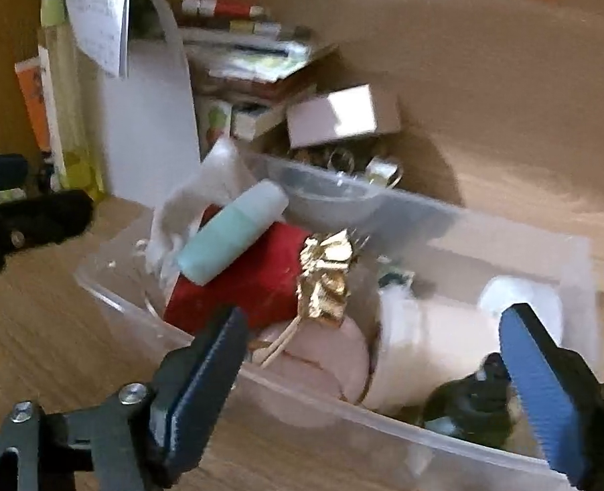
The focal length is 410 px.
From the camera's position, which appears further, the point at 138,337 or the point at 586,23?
the point at 586,23

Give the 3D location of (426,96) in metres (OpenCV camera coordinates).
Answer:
(0.099, -0.121, 0.310)

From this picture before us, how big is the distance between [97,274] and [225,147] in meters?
0.107

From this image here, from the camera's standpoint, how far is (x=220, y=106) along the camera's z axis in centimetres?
28.3

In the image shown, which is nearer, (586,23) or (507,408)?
(507,408)

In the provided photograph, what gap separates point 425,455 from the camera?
0.444ft

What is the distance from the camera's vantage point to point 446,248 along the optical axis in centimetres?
26.0

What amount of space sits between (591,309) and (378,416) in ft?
0.405

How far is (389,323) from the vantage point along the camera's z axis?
0.180 metres

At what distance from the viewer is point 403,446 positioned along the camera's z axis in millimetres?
137

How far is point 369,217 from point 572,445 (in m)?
0.224

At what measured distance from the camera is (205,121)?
0.964 feet

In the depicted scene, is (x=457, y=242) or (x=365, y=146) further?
(x=365, y=146)

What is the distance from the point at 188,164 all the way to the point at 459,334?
0.226 metres

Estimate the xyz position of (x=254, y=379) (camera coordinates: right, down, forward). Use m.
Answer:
(-0.019, 0.051, 0.151)

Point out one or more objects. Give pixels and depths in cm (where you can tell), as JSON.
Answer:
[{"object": "cord", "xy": [278, 350]}, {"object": "dark bottle", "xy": [472, 410], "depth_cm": 13.3}]

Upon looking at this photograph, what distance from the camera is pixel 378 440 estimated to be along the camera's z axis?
14.2 centimetres

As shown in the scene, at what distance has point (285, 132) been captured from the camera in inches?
12.42
